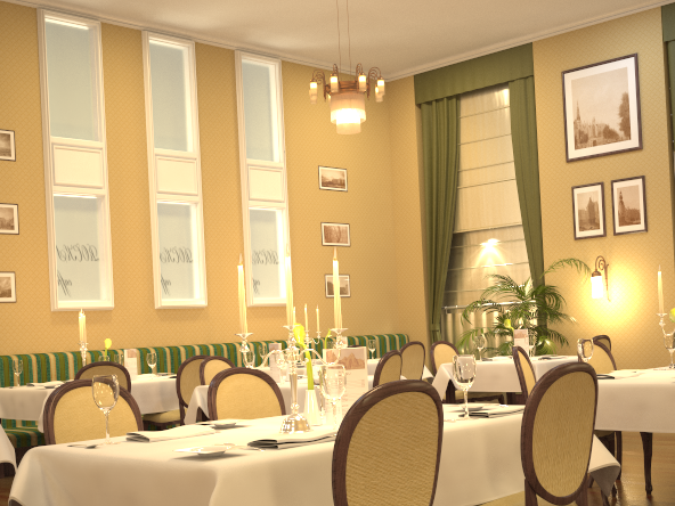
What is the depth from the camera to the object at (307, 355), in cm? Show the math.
Opposite edges: (296, 320), (316, 426)
True span parallel to the image plane ≈ 39.4 cm
Apparent span = √((316 − 296)² + (426 − 320)²) = 108 px
Focal length ≈ 1010 px
Distance from the camera = focal length × true span ÷ apparent span = 1010 × 39.4 ÷ 108 = 368.5 cm
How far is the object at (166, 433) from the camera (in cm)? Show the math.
Opposite edges: (127, 439), (213, 428)
True span parallel to the image plane ≈ 30.0 cm
Apparent span = √((213 − 127)² + (439 − 428)²) = 87 px
Distance from the camera = focal length × true span ÷ apparent span = 1010 × 30.0 ÷ 87 = 348.3 cm
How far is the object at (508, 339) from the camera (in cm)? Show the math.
Opposite edges: (508, 317), (506, 355)
True span parallel to the image plane ≈ 34.1 cm
Apparent span = √((508 − 506)² + (355 − 317)²) = 38 px
Distance from the camera = focal length × true span ÷ apparent span = 1010 × 34.1 ÷ 38 = 906.3 cm
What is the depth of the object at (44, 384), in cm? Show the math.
Opposite edges: (25, 384), (62, 382)
True span parallel to the image plane ≈ 32.0 cm
Apparent span = √((62 − 25)² + (384 − 382)²) = 37 px
Distance from the camera = focal length × true span ÷ apparent span = 1010 × 32.0 ÷ 37 = 873.5 cm
